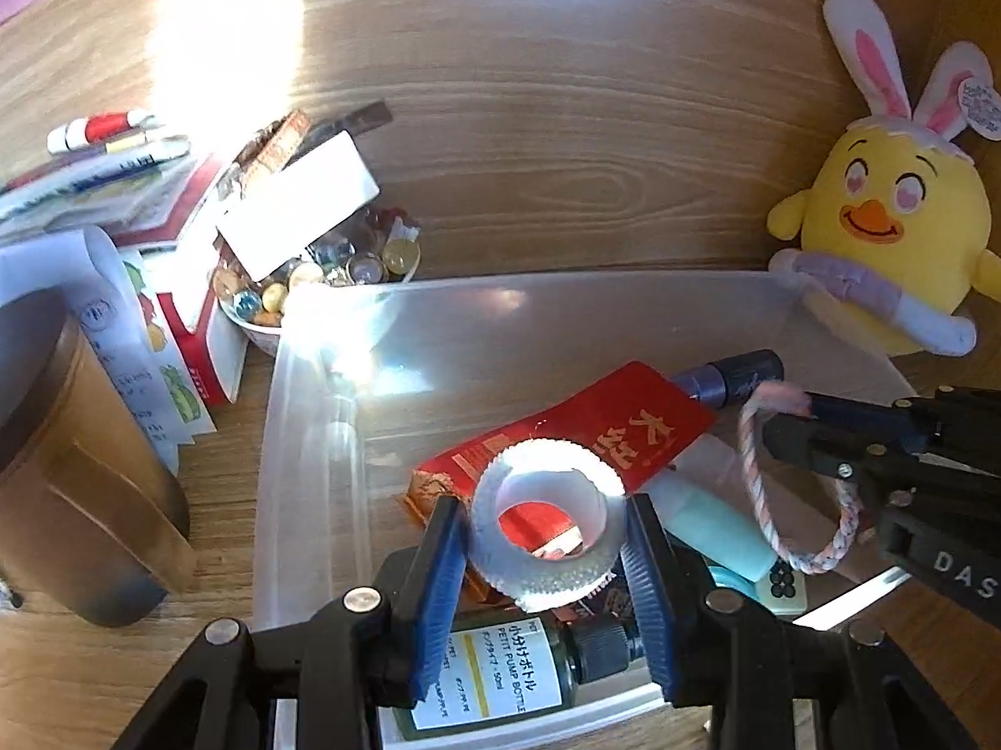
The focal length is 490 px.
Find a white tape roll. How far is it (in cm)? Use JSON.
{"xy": [557, 473], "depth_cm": 12.2}
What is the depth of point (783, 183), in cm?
34.1
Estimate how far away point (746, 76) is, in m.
0.265
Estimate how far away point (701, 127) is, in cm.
28.9
